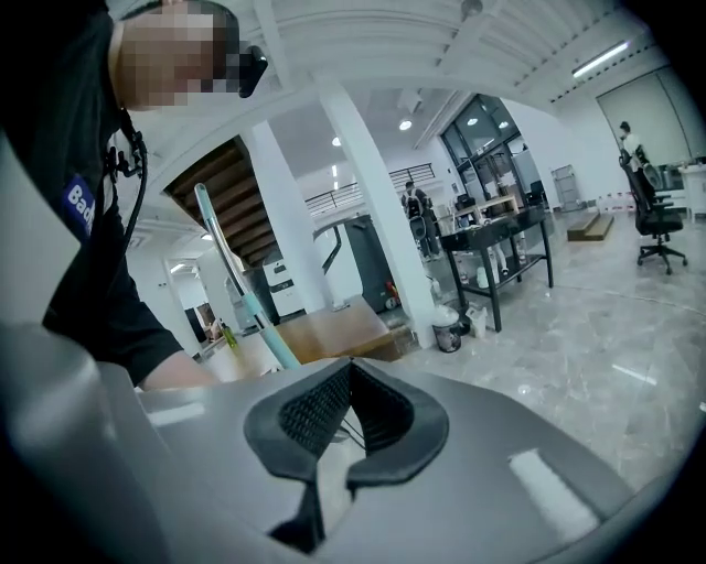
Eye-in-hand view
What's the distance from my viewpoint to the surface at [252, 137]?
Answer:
It's roughly 125 cm from the lens.
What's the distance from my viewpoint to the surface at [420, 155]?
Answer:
It's roughly 617 cm from the lens.
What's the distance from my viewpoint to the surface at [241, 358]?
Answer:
It's roughly 64 cm from the lens.
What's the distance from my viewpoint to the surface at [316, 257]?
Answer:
It's roughly 184 cm from the lens.
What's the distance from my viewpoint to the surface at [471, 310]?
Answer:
It's roughly 118 cm from the lens.
